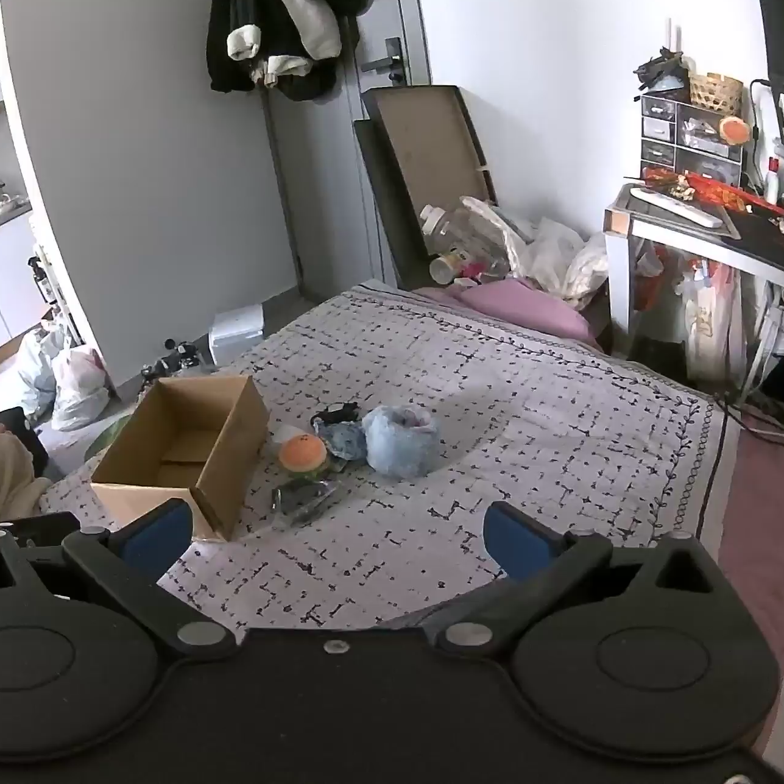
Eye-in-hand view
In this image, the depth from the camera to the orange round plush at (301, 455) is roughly 51.8 centimetres.
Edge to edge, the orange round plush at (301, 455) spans 5.6 centimetres.
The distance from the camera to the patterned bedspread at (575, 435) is 50.9 centimetres.
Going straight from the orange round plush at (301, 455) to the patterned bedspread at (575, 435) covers 33.8 centimetres.
